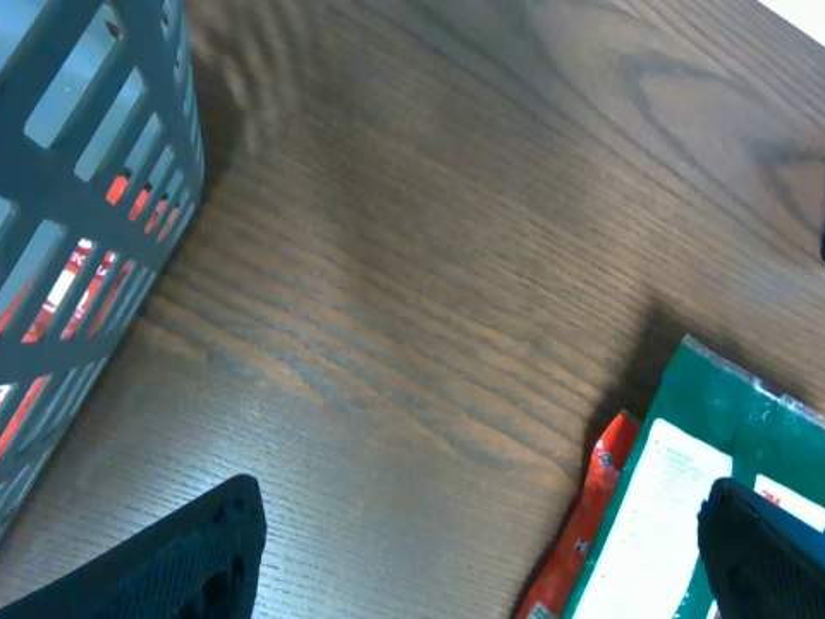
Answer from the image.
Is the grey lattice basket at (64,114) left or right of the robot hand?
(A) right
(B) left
(B)
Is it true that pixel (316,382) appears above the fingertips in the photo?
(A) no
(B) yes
(B)
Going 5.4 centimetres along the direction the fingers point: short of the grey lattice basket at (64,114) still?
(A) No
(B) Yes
(A)
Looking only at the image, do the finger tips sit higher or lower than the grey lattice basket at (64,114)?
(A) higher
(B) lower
(B)
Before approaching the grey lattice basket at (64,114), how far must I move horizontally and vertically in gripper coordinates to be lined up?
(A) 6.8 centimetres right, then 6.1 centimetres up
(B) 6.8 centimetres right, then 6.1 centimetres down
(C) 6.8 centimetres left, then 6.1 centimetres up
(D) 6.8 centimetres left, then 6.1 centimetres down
(C)
